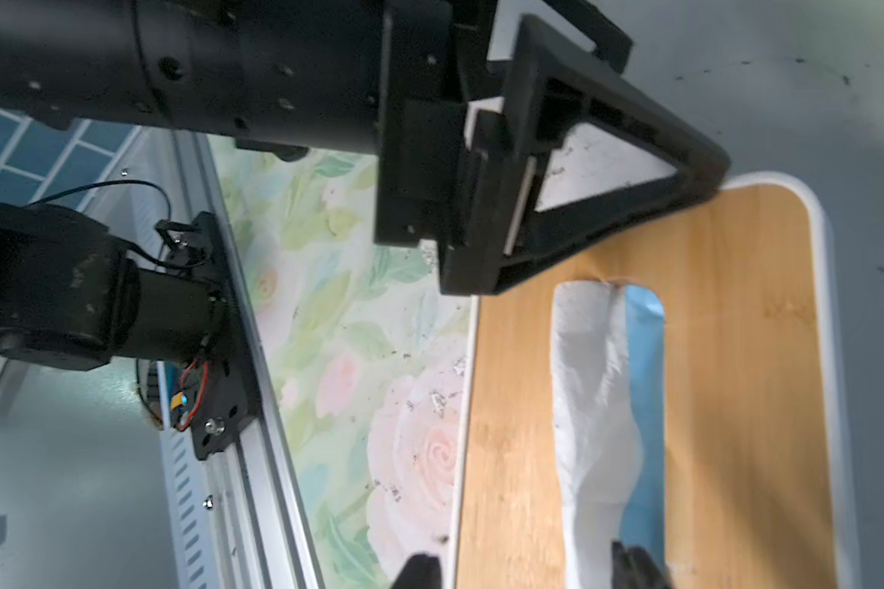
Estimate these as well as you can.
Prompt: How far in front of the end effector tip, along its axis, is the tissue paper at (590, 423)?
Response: approximately 5.6 cm

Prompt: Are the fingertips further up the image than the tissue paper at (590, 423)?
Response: no

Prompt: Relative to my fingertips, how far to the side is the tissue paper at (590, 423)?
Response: right 2.2 cm

